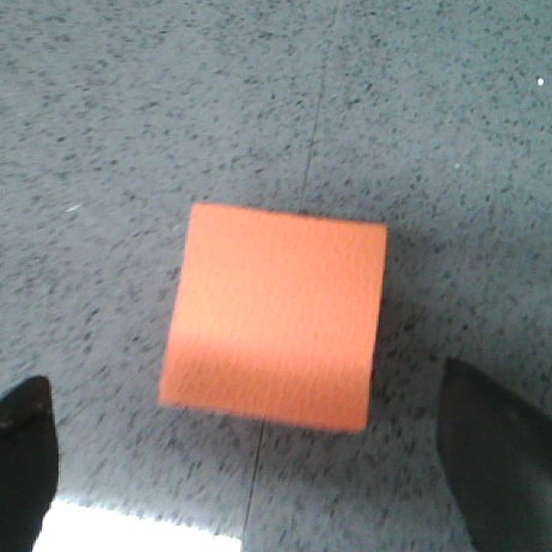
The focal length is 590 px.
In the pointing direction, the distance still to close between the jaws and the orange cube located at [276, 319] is 0.057 m.
